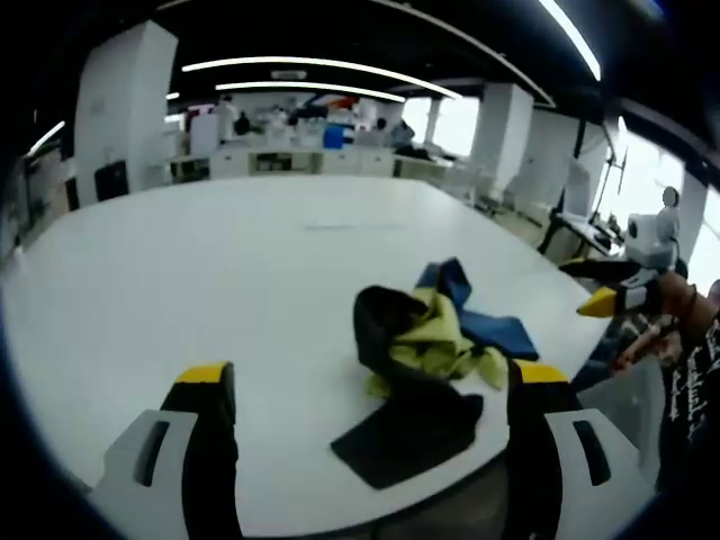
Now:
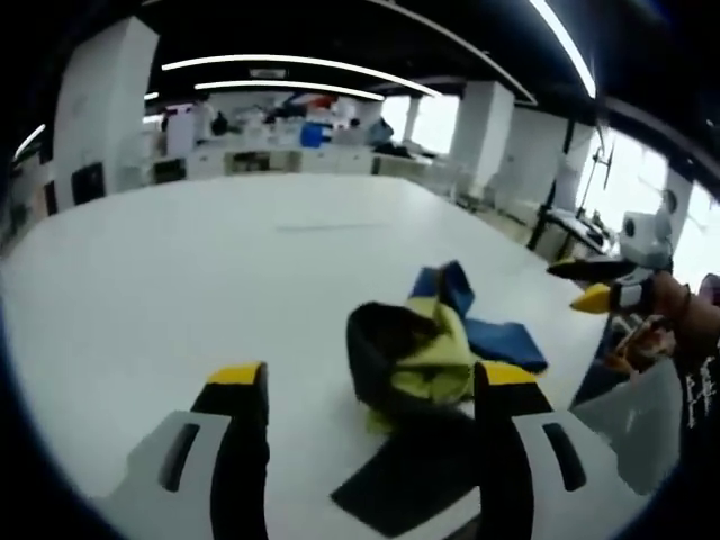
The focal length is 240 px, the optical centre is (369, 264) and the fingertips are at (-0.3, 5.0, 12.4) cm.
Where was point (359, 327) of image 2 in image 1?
[365, 306]
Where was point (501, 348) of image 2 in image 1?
[495, 337]
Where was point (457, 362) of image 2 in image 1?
[444, 339]
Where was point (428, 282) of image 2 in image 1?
[430, 275]
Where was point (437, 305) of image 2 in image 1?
[434, 294]
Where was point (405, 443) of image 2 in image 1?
[399, 406]
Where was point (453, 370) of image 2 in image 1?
[440, 345]
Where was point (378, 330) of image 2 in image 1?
[385, 313]
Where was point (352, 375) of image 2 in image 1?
[357, 345]
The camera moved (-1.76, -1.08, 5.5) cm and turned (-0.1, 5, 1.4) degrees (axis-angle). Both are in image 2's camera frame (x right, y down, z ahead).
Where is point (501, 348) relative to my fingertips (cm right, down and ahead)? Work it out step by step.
Match in image 1: (495, 337)
Lens distortion: too large to triangulate
Estimated depth ≈ 27.3 cm
Right of the camera ≈ 17.8 cm
Down from the camera ≈ 11.2 cm
Offset = (right, down, depth) − fingertips = (17.8, 11.2, 27.3) − (-0.3, 5.0, 12.4) = (18.1, 6.2, 14.9) cm
Between the fingers? no
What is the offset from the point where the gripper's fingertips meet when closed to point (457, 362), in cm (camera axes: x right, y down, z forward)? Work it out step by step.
Match in image 1: (444, 339)
Lens distortion: too large to triangulate
Estimated depth ≈ 19.5 cm
Right of the camera ≈ 8.0 cm
Down from the camera ≈ 9.0 cm
Offset = (right, down, depth) − fingertips = (8.0, 9.0, 19.5) − (-0.3, 5.0, 12.4) = (8.3, 4.0, 7.1) cm
Between the fingers? no
